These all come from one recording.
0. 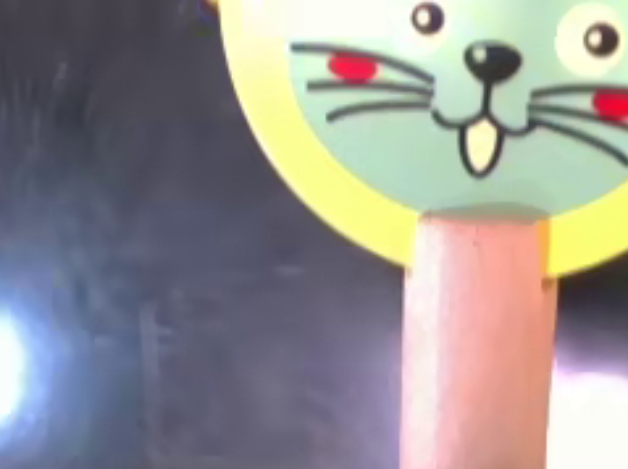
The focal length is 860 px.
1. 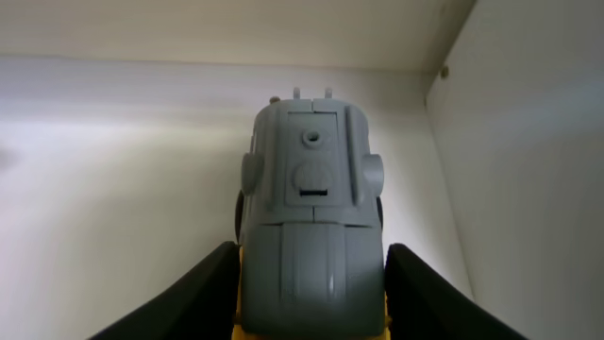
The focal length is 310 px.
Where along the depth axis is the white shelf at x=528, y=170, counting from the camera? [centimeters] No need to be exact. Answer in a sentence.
It's about 13 centimeters away.
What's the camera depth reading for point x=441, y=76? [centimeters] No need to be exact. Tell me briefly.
Roughly 20 centimeters.
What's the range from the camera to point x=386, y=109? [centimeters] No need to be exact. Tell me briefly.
Around 21 centimeters.
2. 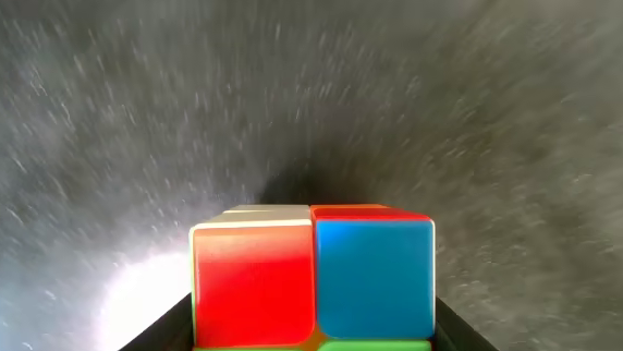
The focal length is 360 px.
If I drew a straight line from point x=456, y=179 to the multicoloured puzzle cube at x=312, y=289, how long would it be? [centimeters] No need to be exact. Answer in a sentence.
I'd say 10 centimeters.
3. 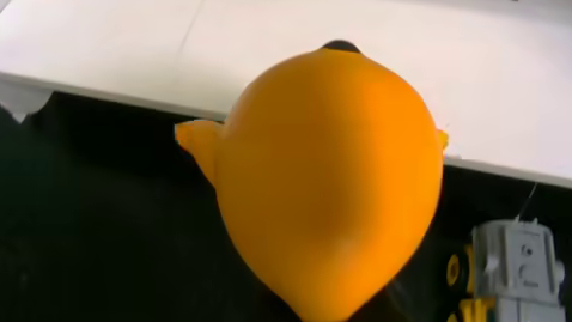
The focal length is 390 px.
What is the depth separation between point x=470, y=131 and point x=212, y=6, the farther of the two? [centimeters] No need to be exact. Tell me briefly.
by 6 centimeters
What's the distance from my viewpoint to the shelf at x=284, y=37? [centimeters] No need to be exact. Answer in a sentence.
It's 30 centimeters away.
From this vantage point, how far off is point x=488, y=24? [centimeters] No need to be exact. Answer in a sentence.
Point x=488, y=24 sits about 29 centimeters away.
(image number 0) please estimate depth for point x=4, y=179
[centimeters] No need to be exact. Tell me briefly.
Somewhere near 19 centimeters.
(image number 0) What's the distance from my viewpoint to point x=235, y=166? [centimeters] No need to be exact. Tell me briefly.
About 17 centimeters.
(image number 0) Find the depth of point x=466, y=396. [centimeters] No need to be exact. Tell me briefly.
8 centimeters, roughly.
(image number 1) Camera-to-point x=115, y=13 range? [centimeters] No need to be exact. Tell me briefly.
About 20 centimeters.
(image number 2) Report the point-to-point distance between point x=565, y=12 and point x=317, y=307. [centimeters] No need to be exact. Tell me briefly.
Just about 16 centimeters.
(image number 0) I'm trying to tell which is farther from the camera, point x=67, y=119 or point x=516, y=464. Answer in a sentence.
It's point x=67, y=119.
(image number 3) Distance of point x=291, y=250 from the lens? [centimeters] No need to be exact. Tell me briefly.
7 centimeters from the camera.
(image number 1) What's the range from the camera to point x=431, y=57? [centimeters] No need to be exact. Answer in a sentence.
That's 22 centimeters.
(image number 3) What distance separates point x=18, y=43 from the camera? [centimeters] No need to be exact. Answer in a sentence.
It's 31 centimeters away.
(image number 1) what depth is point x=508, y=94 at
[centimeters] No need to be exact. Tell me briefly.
About 14 centimeters.
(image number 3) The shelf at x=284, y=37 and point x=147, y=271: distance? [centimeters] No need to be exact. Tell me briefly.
~21 centimeters
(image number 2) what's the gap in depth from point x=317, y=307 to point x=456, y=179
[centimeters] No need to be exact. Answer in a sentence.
Point x=456, y=179 is farther by 7 centimeters.
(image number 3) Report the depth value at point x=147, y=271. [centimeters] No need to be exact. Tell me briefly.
Roughly 32 centimeters.
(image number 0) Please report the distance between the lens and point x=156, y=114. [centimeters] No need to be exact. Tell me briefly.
Approximately 18 centimeters.
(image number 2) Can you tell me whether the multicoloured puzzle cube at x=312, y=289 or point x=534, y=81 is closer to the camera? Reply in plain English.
The multicoloured puzzle cube at x=312, y=289, by the look of it.
